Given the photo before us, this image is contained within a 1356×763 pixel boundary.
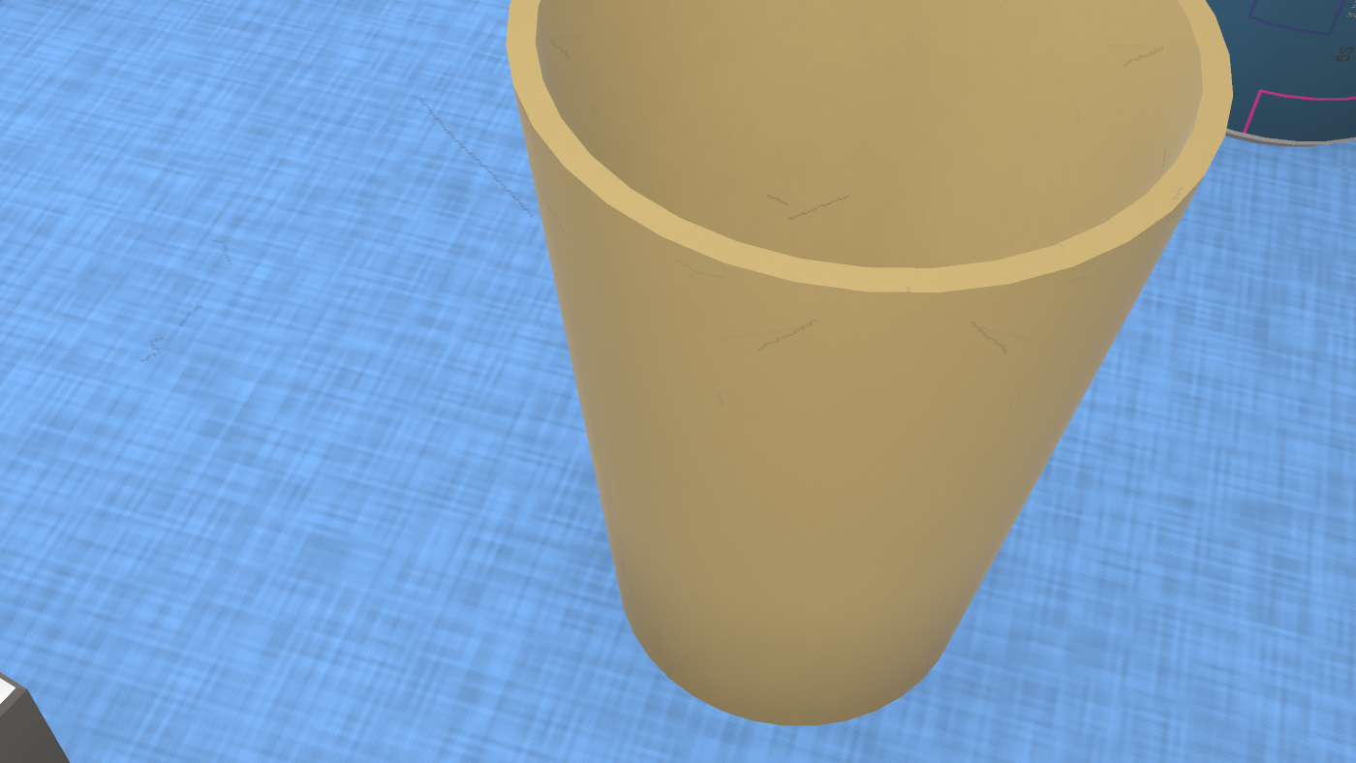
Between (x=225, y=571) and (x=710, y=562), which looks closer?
(x=710, y=562)

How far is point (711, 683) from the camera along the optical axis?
222mm

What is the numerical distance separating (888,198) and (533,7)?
0.071 m

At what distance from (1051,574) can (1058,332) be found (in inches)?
3.88

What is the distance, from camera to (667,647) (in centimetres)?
22.2

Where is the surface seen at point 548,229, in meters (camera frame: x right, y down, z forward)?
(-0.014, -0.016, 0.170)

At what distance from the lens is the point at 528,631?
0.236 meters

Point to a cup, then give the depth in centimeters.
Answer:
(829, 390), 15.5 centimeters

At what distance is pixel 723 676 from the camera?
8.59 inches

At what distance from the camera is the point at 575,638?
9.26 inches

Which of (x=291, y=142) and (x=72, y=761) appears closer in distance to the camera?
(x=72, y=761)

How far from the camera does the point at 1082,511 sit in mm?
252

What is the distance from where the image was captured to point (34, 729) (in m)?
0.202

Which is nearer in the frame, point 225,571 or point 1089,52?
point 1089,52

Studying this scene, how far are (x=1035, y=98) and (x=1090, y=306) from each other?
0.051 m

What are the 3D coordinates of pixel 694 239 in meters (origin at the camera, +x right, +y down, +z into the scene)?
(0.002, -0.013, 0.145)

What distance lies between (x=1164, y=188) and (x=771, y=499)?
0.174 feet

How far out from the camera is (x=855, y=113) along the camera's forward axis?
0.213m
